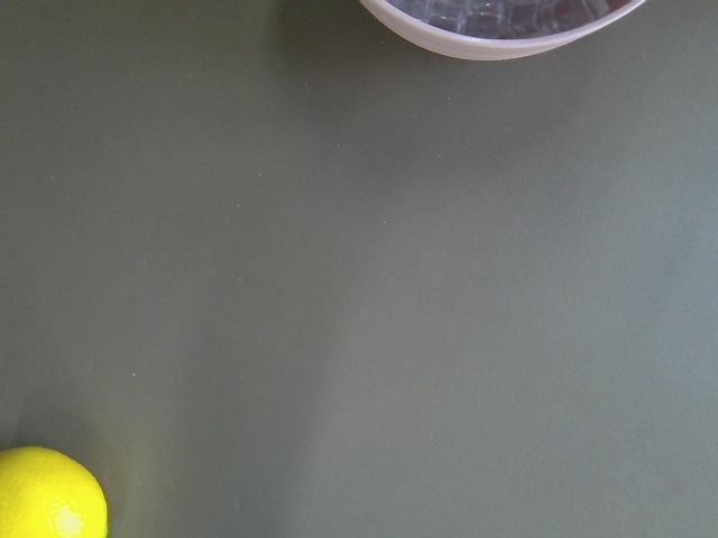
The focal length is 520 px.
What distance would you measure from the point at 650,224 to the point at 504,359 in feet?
0.411

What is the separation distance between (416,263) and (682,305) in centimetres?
17.1

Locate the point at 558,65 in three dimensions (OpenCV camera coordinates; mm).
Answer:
(125, -127, 327)

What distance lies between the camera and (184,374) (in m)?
0.343

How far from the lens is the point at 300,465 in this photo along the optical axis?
343mm

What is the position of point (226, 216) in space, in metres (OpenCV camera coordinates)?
(-0.088, -0.033, 0.338)

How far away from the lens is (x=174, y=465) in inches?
13.63

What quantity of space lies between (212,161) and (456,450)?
0.246 m

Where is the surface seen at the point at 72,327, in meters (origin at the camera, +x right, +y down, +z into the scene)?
(-0.192, 0.040, 0.345)

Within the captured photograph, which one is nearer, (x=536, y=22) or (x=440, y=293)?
(x=536, y=22)

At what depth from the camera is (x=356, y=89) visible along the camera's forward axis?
13.07 inches

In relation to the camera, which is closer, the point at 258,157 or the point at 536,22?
the point at 536,22

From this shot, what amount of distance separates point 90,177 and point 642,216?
1.172 feet

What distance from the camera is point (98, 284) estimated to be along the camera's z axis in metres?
0.343

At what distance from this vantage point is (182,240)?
340 mm

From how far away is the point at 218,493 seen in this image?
34.6 cm

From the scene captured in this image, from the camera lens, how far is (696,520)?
0.334 meters

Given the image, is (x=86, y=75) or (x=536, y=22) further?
(x=86, y=75)

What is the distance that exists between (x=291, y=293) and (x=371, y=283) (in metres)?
0.053

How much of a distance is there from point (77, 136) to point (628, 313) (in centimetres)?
37.5

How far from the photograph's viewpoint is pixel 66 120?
340 mm
